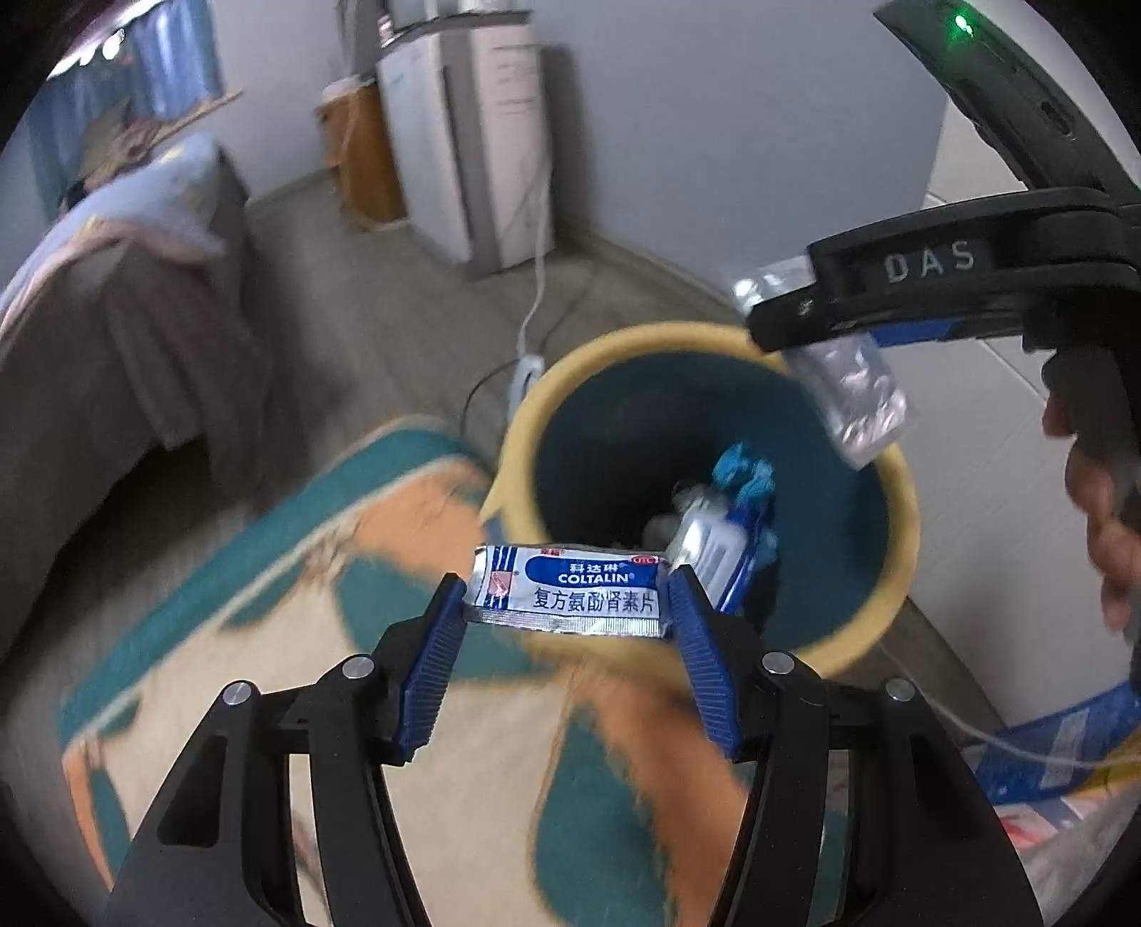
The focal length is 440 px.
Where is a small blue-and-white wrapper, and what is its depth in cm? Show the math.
Location: (564, 590)
Endpoints: (469, 584), (659, 595)
Size in the image = √((659 - 469)² + (595 - 584)²) = 190 px
Real size ≈ 5.0 cm
Depth = focal length · real size / size in the image = 440 · 5.0 / 190 = 11.6 cm
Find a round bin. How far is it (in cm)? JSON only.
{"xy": [640, 410], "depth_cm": 33.8}
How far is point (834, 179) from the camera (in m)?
0.39
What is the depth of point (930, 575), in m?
0.37
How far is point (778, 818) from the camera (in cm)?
3.8
